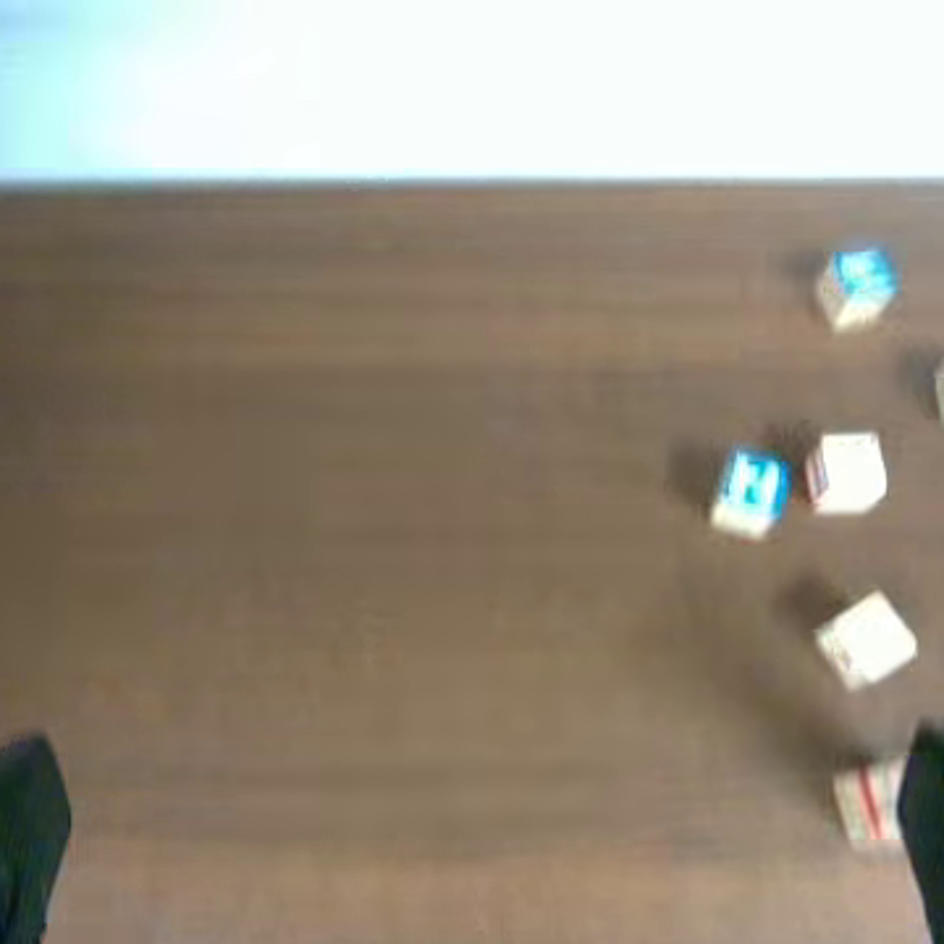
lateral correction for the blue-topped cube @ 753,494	right
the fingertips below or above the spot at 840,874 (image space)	above
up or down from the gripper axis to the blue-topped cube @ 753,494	down
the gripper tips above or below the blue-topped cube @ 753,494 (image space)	below
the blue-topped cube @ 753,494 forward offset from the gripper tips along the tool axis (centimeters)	32.8
